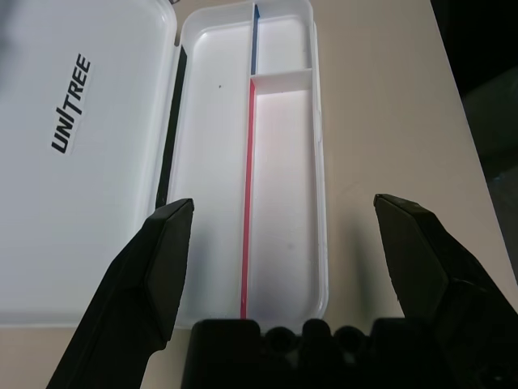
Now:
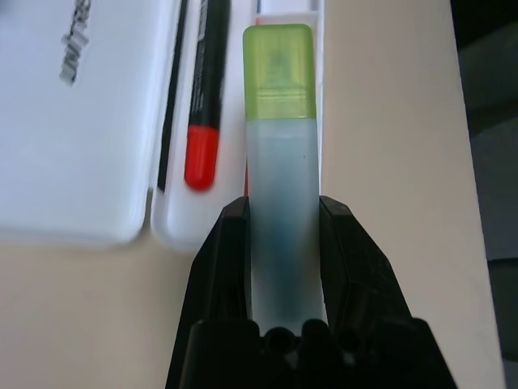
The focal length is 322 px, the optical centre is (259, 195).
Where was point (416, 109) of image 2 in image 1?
[424, 159]
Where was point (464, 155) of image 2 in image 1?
[484, 206]
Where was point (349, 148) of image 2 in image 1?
[356, 205]
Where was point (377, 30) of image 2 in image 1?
[374, 84]
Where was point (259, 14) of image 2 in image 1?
[253, 75]
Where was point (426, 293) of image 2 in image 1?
hidden
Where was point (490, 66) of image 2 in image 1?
[493, 111]
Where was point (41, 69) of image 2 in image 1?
[30, 142]
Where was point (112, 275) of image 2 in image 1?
hidden
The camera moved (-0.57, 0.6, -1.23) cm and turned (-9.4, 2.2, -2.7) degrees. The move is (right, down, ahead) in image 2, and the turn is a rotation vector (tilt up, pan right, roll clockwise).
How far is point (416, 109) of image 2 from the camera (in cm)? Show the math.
In image 1: (424, 159)
Lens distortion: small
Corrected for the turn = (424, 159) rotated by (9.4, -2.2, 2.7) degrees = (416, 113)
Shift in y = 113 − 109 = 4 px, too small to triangulate
Depth ≈ 17.6 cm
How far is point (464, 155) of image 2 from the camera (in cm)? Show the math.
In image 1: (484, 206)
Lens distortion: small
Corrected for the turn = (484, 206) rotated by (9.4, -2.2, 2.7) degrees = (468, 163)
Shift in y = 163 − 155 = 8 px, too small to triangulate
Depth ≈ 16.7 cm
